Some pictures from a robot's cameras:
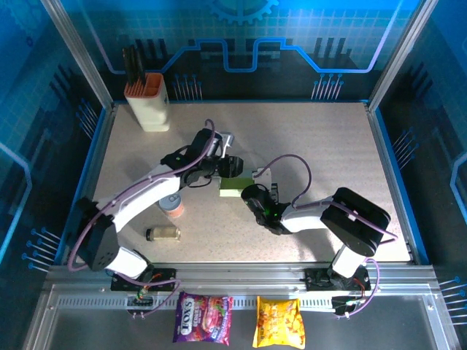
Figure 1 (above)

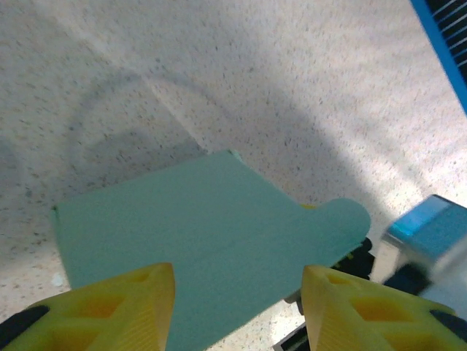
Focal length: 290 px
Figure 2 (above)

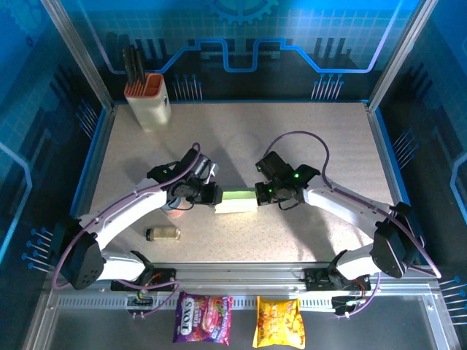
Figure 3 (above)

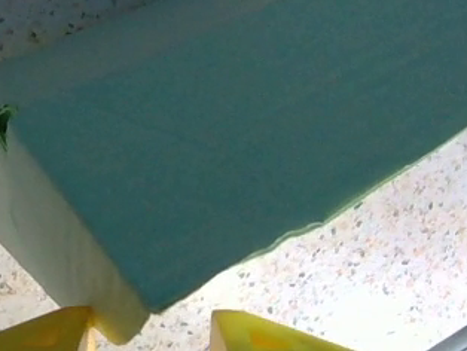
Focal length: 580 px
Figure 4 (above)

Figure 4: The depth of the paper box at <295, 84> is four inches.
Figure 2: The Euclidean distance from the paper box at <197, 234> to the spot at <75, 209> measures four inches.
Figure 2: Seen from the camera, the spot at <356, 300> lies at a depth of three inches.
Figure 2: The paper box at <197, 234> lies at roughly seven inches from the camera.
